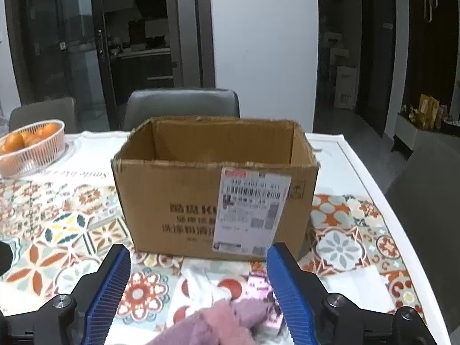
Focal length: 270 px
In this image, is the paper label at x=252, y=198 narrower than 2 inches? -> nope
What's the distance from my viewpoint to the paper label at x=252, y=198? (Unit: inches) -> 11.3
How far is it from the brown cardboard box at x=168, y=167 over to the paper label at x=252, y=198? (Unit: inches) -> 3.8
